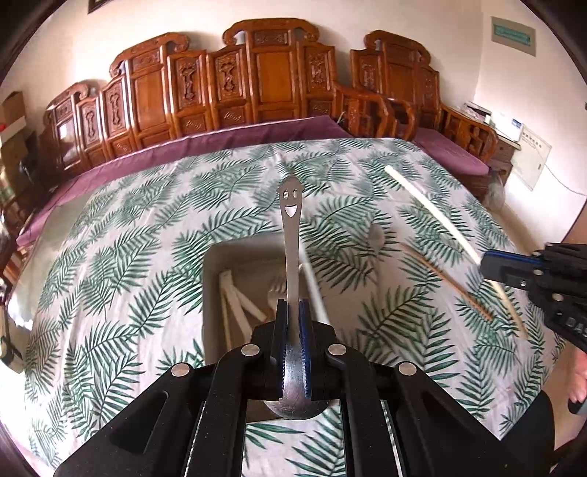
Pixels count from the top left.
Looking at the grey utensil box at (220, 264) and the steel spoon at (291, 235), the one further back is the grey utensil box.
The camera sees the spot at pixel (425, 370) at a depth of 209mm.
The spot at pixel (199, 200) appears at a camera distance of 423mm.
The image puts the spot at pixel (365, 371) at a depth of 67mm.
